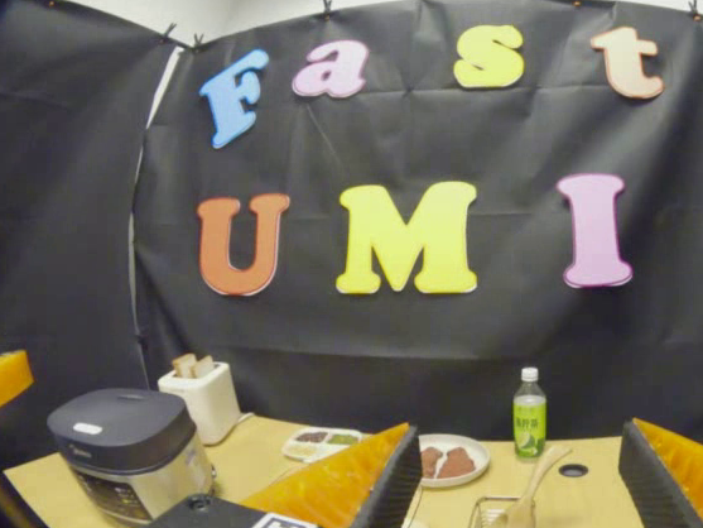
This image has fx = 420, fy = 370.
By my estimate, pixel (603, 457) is 57 cm from the camera.
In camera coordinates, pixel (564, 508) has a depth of 45 cm.
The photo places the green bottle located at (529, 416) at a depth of 64 cm.
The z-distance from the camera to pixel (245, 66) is 121 cm.
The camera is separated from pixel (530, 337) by 86 cm.
